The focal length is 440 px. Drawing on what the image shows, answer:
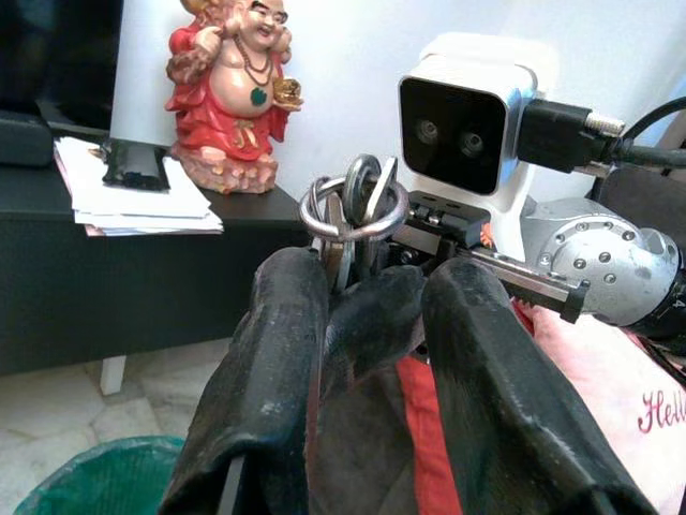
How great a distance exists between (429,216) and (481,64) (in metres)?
0.06

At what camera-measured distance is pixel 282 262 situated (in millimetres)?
90

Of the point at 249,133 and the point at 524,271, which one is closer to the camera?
the point at 524,271

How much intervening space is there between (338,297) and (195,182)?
2.912 feet

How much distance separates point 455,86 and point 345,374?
9.9cm

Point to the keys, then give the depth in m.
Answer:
(354, 209), 0.102 m

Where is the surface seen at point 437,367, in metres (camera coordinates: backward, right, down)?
(-0.086, 0.018, 0.022)

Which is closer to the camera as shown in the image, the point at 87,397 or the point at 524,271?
the point at 524,271

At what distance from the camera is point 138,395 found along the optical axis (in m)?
1.07

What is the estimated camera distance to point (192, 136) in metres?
0.91

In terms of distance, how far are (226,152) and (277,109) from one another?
153 mm

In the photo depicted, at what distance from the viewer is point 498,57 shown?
0.495 ft

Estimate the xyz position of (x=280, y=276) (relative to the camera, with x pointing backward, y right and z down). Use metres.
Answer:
(-0.084, -0.012, 0.003)

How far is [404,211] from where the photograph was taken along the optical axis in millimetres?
107

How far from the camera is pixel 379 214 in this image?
0.343 feet

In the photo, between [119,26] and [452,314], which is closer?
[452,314]

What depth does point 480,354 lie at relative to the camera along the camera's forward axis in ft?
0.22

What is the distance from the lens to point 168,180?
0.83m
